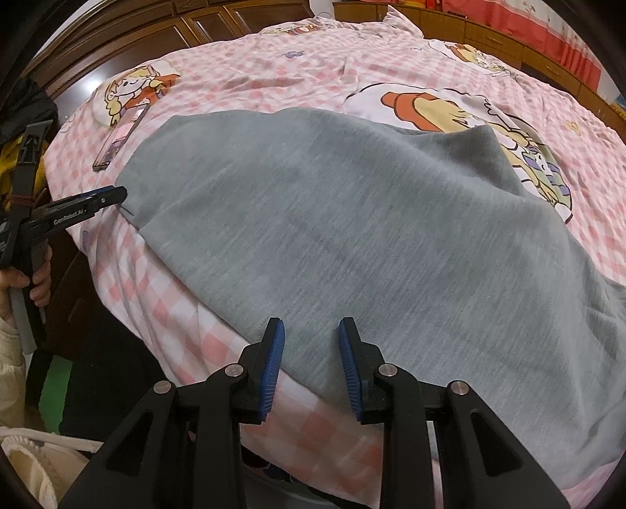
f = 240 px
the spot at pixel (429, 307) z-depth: 11.2 cm
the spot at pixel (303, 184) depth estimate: 15.3 cm
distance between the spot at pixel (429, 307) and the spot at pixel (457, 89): 40.0 cm
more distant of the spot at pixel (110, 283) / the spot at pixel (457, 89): the spot at pixel (457, 89)
